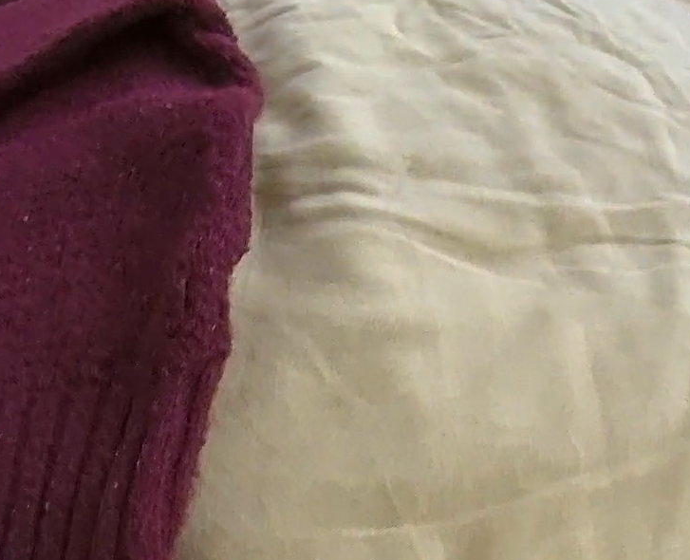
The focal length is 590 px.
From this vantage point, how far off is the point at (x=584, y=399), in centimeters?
16.6 cm

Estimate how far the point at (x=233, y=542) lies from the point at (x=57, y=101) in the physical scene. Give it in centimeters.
22.6 cm

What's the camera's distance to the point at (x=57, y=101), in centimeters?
25.6 cm

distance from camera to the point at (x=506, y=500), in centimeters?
14.7 cm

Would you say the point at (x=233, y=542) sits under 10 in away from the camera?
yes

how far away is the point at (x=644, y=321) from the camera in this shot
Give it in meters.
0.184 m

